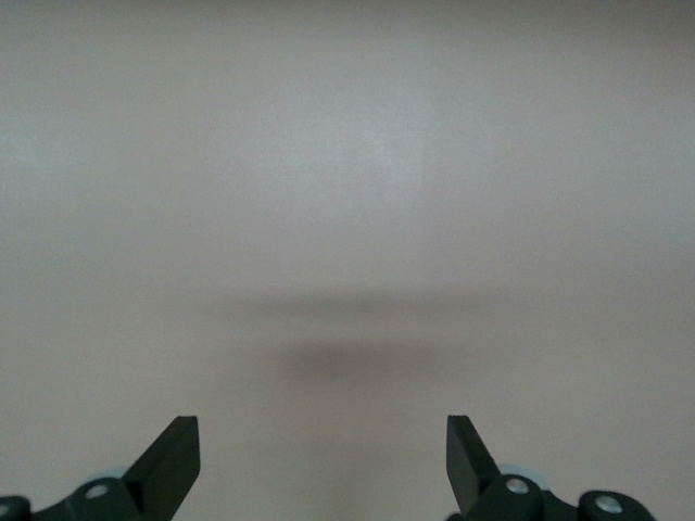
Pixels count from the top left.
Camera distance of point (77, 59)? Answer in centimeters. 51.6 centimeters
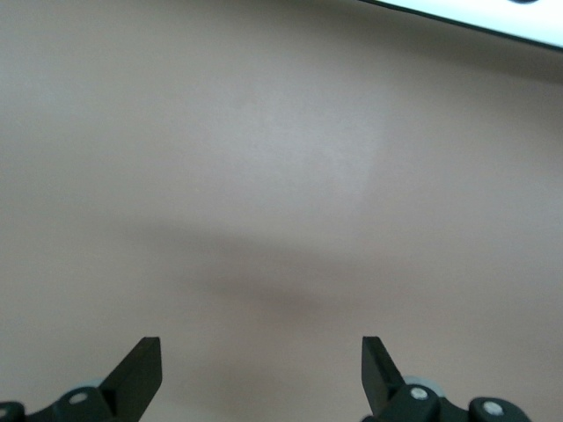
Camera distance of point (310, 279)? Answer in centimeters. 55.6 centimeters
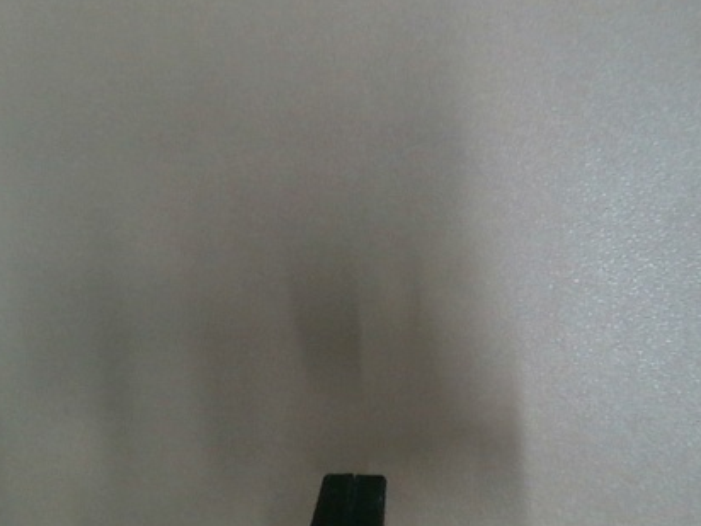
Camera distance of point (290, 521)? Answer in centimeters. 16.4 centimeters
